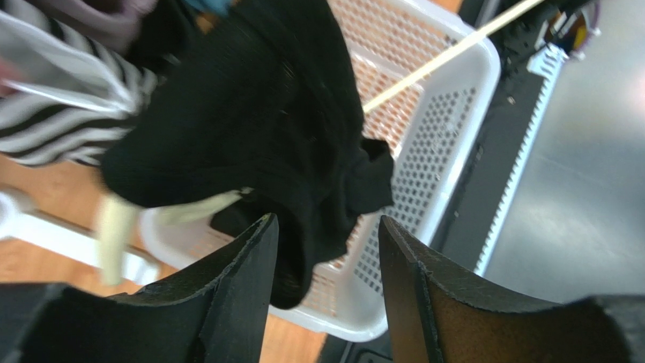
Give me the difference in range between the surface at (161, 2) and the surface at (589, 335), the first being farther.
20.3 cm
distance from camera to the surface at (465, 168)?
46.4 cm
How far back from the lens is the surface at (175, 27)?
27.0 cm
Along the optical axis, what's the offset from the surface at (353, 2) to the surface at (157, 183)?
-28.9 cm
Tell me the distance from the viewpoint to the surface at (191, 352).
6.0 cm
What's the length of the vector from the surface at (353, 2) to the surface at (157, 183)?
35.9 cm
